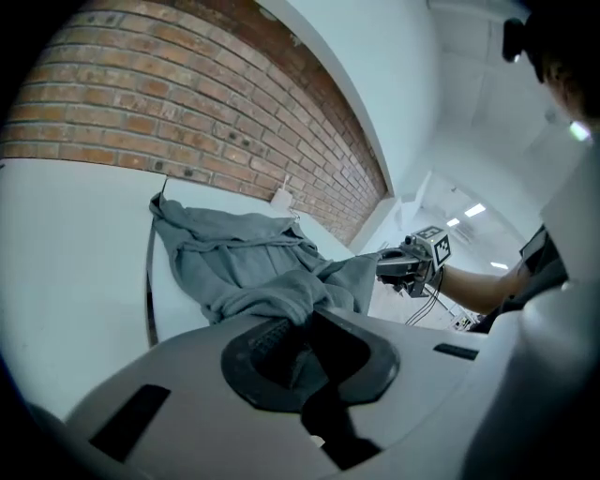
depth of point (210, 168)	447 mm
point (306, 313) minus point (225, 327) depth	29 mm
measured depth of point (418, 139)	1076 mm
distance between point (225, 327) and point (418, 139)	1990 mm
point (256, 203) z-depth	603 mm
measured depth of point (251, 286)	236 mm
